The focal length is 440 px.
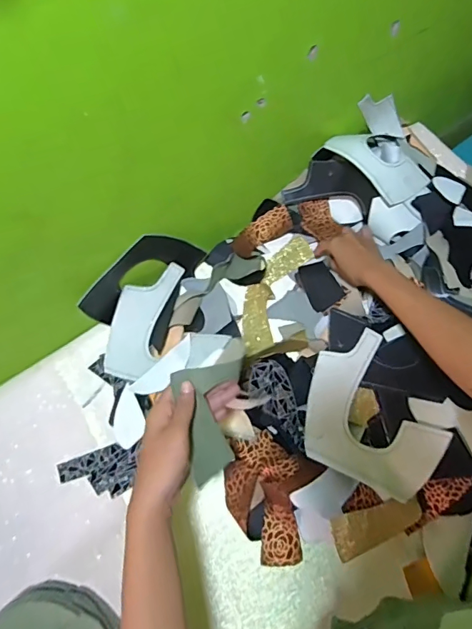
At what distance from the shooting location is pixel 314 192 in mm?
704

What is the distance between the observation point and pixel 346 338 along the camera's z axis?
60.4 centimetres

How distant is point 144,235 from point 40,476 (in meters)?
0.358

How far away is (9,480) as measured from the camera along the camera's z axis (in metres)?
0.689

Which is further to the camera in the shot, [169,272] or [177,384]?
[169,272]

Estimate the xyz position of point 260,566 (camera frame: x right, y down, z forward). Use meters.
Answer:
(0.037, 0.303, 0.615)

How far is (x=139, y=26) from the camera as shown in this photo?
36.2cm

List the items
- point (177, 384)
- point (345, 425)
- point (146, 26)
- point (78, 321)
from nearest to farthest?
point (146, 26)
point (177, 384)
point (345, 425)
point (78, 321)

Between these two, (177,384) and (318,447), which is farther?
(318,447)

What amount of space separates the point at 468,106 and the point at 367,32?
495 mm

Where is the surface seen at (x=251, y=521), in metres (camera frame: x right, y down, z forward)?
(0.027, 0.256, 0.624)

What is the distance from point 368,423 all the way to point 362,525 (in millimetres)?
125

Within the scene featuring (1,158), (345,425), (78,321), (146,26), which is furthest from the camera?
(78,321)

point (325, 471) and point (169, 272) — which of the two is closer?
point (325, 471)

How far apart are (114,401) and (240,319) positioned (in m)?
0.215

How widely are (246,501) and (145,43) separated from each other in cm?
55.7

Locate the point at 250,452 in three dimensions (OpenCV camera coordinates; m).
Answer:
(0.026, 0.176, 0.634)

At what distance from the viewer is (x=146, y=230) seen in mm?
602

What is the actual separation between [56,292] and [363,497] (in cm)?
48.2

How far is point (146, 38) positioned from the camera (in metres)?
0.377

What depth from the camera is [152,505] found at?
17.19 inches

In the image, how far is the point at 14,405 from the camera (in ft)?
2.405

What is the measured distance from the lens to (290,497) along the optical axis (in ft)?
1.960
